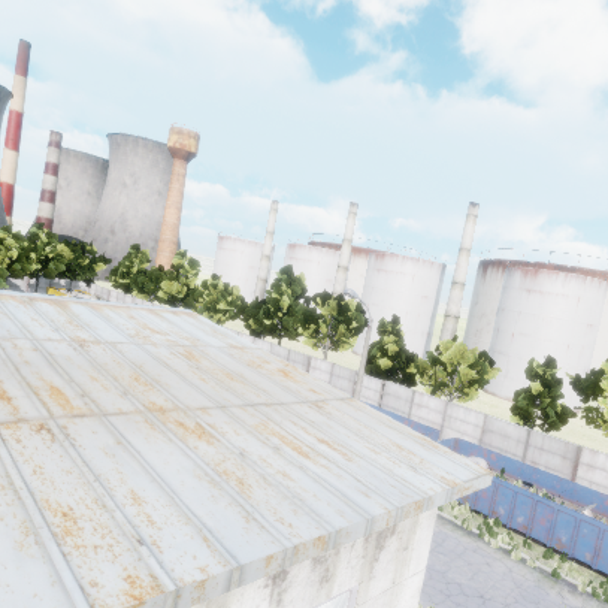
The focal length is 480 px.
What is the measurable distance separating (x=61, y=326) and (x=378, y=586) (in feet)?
21.2

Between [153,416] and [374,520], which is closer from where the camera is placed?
[374,520]

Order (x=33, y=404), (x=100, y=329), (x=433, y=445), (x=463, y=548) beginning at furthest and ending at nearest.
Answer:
(x=463, y=548)
(x=100, y=329)
(x=433, y=445)
(x=33, y=404)

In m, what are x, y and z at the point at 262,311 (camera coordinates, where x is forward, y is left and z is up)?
(50.80, 4.13, -1.01)

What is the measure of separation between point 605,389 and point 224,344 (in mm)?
29424

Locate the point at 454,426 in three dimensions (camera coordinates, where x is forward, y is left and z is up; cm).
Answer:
(3230, -1070, -874)

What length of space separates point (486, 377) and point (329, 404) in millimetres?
30958

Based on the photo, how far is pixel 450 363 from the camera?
118 ft

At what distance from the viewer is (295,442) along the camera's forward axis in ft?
19.1

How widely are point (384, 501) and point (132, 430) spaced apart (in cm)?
277

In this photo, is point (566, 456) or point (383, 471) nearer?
point (383, 471)

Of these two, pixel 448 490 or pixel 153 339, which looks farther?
pixel 153 339

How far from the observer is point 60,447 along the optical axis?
458cm

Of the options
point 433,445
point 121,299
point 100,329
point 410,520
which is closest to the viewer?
point 410,520

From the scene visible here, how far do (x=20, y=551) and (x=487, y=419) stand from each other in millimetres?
31322

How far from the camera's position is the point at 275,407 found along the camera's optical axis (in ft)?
22.7

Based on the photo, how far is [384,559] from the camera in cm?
548

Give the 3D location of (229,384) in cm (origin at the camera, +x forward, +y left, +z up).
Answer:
(744, 111, -127)

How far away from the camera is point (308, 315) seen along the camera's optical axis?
45.2 metres

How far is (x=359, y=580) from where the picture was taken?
5198mm

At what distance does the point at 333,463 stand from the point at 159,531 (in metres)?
2.31

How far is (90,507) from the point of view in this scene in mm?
3796

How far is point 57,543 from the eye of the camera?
3.34m
